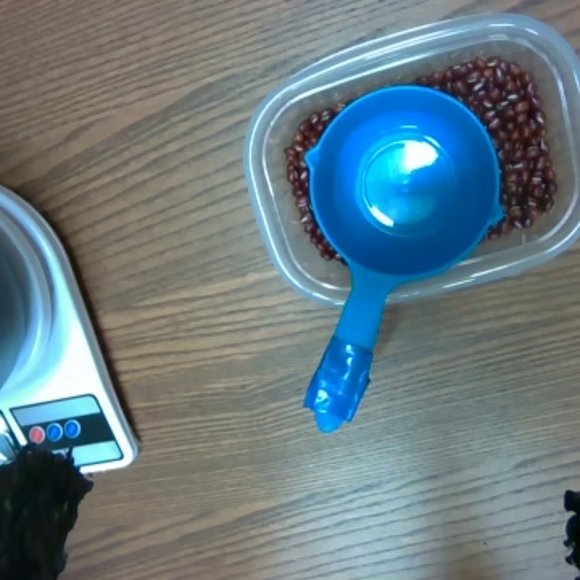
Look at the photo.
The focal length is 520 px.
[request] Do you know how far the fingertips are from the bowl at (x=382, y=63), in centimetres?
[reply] Approx. 19.8 cm.
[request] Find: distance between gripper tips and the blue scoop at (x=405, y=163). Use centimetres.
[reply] Approx. 19.5 cm.
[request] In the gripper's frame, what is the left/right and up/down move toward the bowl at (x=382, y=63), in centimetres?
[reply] 2.1 cm right, 6.5 cm up.
